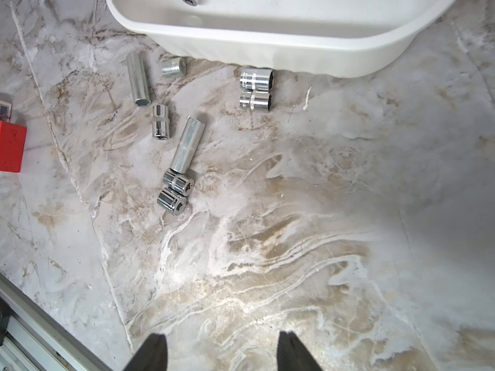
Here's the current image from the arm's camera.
To place the box at (5, 135) at the long socket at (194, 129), which direction across the image would it travel, left or right?
a: left
b: right
Answer: b
would the gripper's fingertips end up beyond the box at (5, 135) after going 400 mm forward?
a: No
b: Yes
Answer: b
